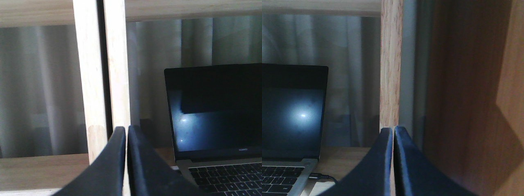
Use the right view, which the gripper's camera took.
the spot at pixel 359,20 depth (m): 0.57
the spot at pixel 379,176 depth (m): 0.07
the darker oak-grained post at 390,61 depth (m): 0.18
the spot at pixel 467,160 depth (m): 0.39
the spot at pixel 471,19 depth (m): 0.38
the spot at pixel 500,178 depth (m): 0.29
